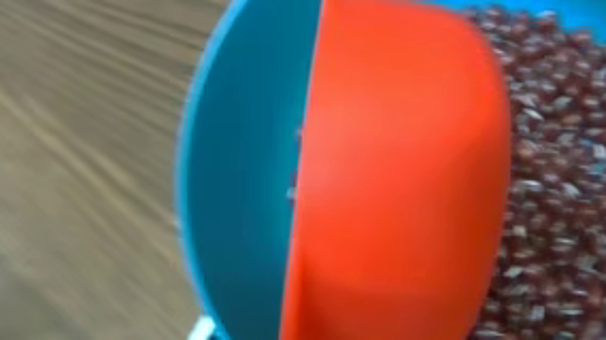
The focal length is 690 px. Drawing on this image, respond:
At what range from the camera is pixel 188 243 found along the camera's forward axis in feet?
0.650

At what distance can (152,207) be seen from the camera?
323mm

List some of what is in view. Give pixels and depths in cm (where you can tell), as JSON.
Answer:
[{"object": "beans", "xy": [594, 183], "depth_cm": 21.5}, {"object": "orange scoop", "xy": [394, 183]}]

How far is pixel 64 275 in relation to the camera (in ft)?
1.087

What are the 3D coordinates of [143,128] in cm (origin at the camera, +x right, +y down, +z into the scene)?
(-7.6, -1.9, 33.3)

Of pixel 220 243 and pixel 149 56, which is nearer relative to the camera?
pixel 220 243

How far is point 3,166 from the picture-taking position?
35.6 cm

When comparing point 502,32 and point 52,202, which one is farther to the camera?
point 52,202

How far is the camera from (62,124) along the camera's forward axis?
0.349m

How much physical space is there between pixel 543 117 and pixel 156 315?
189 mm

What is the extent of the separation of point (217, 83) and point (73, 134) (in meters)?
0.160

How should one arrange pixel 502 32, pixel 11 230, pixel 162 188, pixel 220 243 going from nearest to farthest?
pixel 220 243 → pixel 502 32 → pixel 162 188 → pixel 11 230

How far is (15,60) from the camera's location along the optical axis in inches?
14.40

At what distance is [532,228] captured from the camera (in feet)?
0.708

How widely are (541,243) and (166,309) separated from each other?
0.564 ft

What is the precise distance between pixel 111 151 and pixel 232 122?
0.445 ft

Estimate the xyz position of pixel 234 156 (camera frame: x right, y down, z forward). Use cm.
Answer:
(-2.2, -0.4, 22.3)

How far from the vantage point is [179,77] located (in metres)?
0.332
